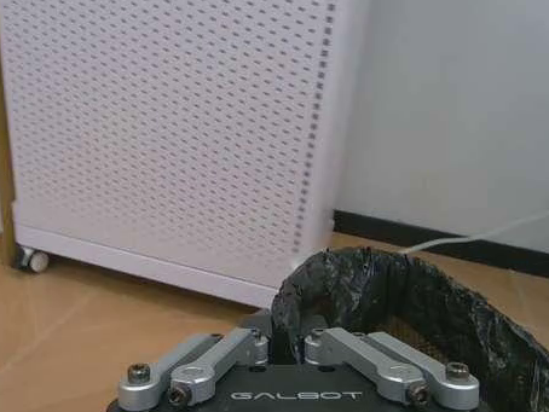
The estimated depth of the point at (115, 163) from the camera is 77 centimeters.
The camera is separated from the point at (441, 4) by 100 centimeters.
The 3D distance between the point at (115, 163) and the crinkly black bag at (449, 318) comes to 62 centimeters.
In this image, the depth of the point at (23, 342) is roughly 72 centimeters.
